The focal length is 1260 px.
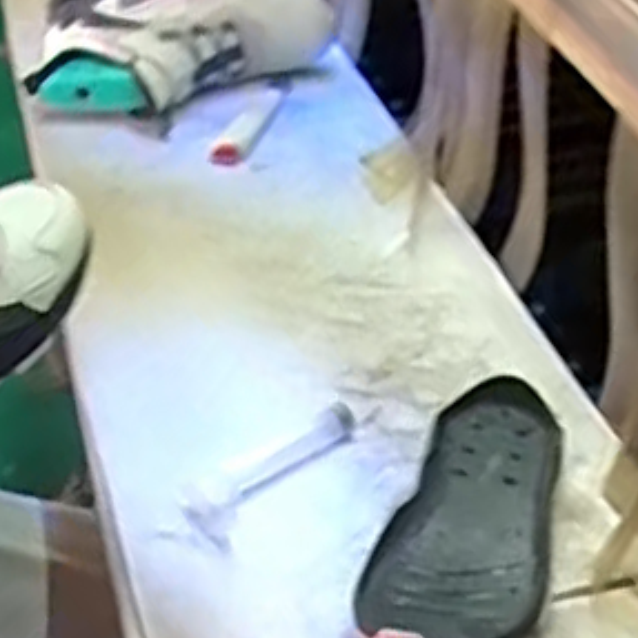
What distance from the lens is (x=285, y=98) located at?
3.709 ft

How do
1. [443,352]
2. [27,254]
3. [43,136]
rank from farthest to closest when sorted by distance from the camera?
[43,136], [443,352], [27,254]

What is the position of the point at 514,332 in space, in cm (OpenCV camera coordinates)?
(13.1, 0.9, 83.9)

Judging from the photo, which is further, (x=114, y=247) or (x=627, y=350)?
(x=114, y=247)

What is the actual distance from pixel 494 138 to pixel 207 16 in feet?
1.071

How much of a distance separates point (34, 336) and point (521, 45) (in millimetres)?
369

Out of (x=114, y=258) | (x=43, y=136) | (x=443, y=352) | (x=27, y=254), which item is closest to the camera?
(x=27, y=254)

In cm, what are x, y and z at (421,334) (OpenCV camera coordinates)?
(6.9, 1.1, 85.4)

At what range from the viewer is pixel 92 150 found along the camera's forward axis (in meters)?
1.062

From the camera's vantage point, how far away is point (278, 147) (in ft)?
3.548

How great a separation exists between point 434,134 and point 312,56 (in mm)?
225

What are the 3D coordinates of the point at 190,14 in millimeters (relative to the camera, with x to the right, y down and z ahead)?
(-113, -266, 1122)

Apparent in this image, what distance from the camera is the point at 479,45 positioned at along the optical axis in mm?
888

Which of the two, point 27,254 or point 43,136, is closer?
point 27,254

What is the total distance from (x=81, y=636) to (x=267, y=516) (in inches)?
12.19

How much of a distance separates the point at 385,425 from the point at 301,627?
16.9cm

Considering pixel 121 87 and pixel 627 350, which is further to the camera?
pixel 121 87

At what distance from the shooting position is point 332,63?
3.812ft

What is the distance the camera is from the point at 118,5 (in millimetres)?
1134

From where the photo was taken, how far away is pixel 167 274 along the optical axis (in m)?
0.926

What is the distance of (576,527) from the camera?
70.0 centimetres

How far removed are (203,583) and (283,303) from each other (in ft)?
0.868

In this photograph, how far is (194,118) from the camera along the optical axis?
110.2 cm
